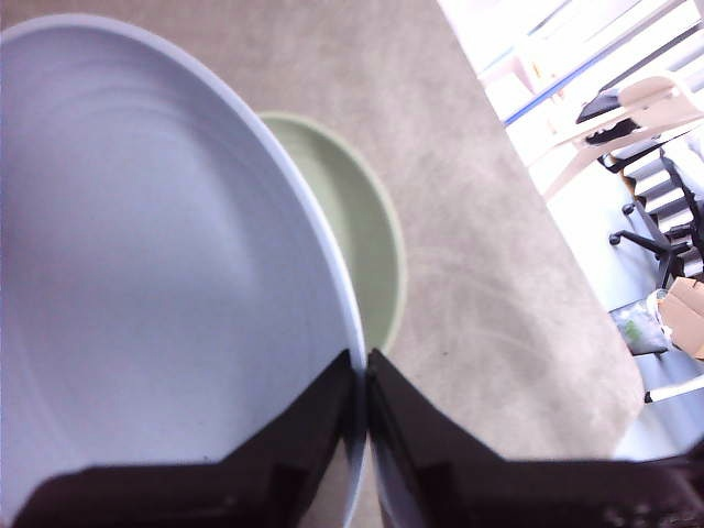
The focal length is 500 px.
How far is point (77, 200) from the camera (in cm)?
16.0
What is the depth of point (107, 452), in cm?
17.3
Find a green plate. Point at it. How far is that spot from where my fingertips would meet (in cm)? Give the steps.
Where the fingertips would meet: pixel (364, 384), depth ≈ 12.3 cm
Green plate: pixel (353, 198), depth ≈ 30.9 cm
Forward = object depth - fingertip depth = 30.9 - 12.3 = 18.6 cm
Right of the fingertips ≈ -0.5 cm
Down from the fingertips ≈ -7.1 cm
Distance = √(forward² + right² + down²) = √(18.6² + (-0.5)² + (-7.1)²) = 19.9 cm
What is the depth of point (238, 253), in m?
0.15
